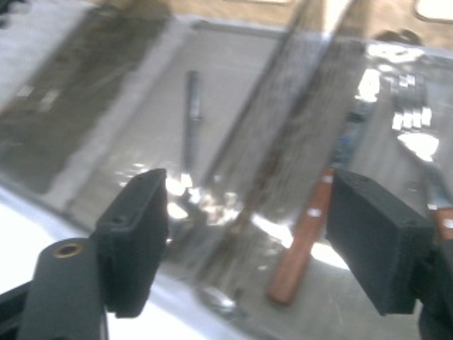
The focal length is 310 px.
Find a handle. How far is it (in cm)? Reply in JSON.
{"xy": [288, 274], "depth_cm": 20.1}
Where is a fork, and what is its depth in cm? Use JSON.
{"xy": [411, 122], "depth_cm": 23.4}
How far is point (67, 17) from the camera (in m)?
0.409
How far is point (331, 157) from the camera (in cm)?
23.5
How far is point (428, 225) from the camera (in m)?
0.066
